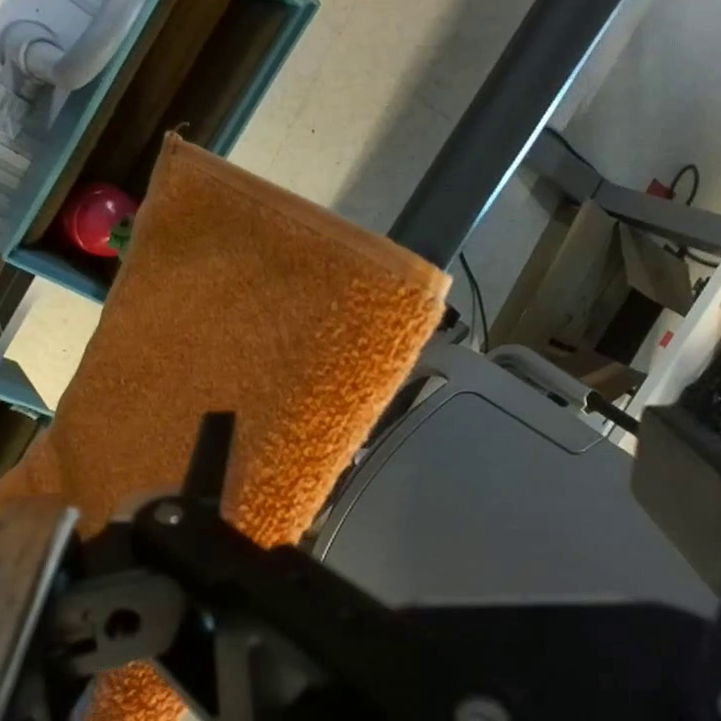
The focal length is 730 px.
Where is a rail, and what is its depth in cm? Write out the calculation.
Pixel: (504, 130)
Endpoints: (473, 99), (537, 139)
Apparent span = √((537 - 473)² + (139 - 99)²) = 75 px
Physical span ≈ 2.1 cm
Depth = focal length · physical span / apparent span = 730 · 2.1 / 75 = 20.4 cm
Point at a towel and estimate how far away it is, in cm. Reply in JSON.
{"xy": [245, 310], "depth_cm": 22.4}
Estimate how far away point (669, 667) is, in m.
0.089
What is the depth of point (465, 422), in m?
0.984
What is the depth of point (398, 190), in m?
1.327
